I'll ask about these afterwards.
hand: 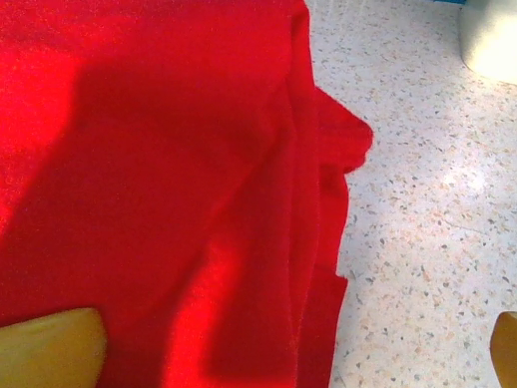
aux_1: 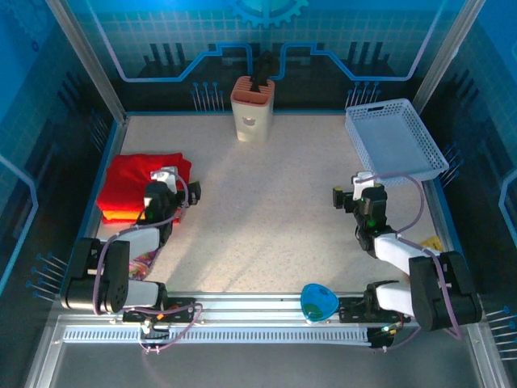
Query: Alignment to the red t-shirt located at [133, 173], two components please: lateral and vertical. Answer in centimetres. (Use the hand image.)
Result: Left 4.4 centimetres, then up 3.0 centimetres.
